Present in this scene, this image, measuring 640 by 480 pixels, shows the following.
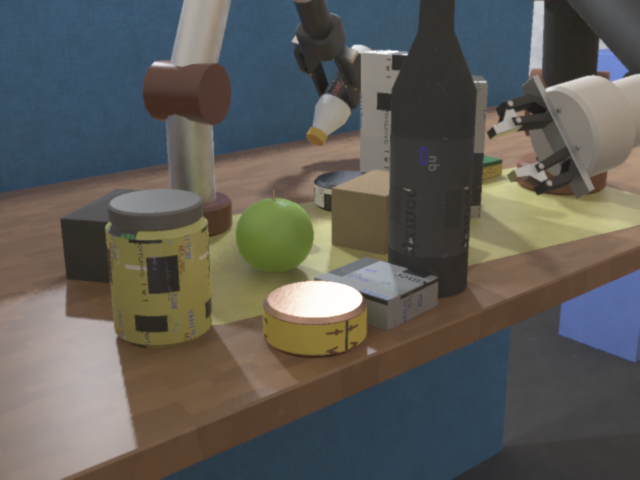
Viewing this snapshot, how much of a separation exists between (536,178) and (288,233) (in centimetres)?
25.1

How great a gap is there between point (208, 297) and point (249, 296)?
0.309ft

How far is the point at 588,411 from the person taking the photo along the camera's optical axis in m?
2.35

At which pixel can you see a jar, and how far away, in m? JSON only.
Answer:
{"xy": [159, 267], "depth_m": 0.656}

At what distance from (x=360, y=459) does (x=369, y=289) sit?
1.16m

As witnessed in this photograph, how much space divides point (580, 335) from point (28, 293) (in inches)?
89.59

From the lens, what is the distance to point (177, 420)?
577 millimetres

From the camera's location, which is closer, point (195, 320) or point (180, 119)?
point (195, 320)

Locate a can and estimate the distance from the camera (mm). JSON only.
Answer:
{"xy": [314, 319], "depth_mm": 654}

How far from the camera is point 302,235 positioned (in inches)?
32.25

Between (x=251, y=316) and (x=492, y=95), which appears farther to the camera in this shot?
(x=492, y=95)

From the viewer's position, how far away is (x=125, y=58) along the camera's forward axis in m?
1.23

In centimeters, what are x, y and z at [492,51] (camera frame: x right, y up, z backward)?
(36.0, 39.4, -176.9)

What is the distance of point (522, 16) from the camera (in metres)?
1.81

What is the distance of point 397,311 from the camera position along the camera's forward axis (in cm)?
71.7

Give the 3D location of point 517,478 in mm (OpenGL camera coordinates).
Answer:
(478, -577, -2050)

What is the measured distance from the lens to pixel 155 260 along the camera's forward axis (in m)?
0.65

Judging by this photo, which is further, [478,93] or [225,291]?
[478,93]

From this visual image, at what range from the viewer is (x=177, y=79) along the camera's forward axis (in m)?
0.91
